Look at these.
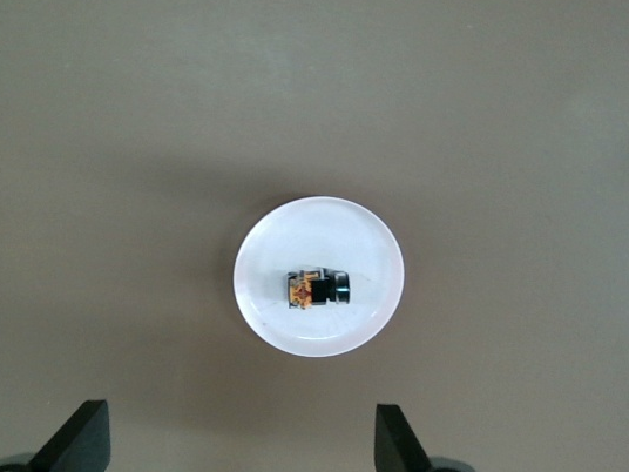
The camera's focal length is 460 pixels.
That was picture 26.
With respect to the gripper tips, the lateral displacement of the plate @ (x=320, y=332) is 0.066 meters to the right.
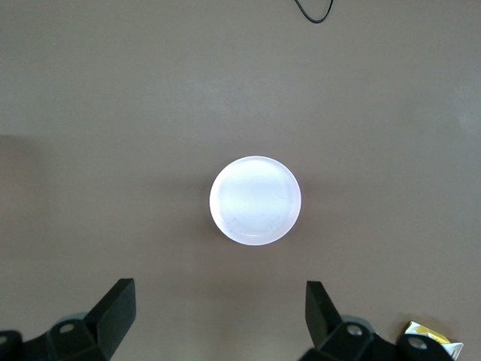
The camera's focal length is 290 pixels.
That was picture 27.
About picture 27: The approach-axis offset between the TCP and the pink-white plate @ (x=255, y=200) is 0.437 meters.
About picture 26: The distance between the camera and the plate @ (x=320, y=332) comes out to 0.525 meters.
